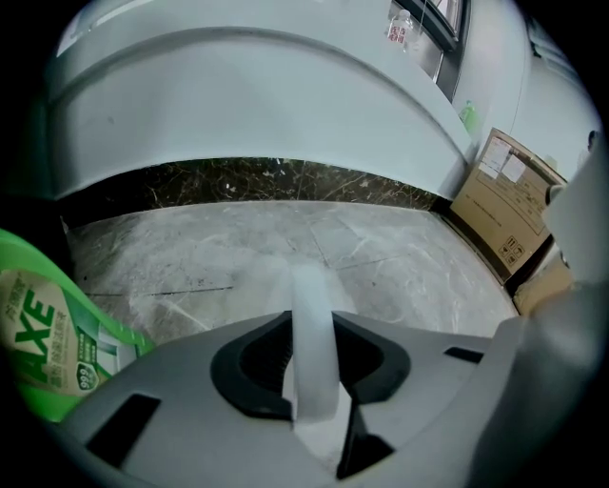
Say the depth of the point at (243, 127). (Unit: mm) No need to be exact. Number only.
204
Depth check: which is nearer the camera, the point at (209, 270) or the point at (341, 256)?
point at (209, 270)
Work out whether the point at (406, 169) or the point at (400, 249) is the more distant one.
point at (406, 169)
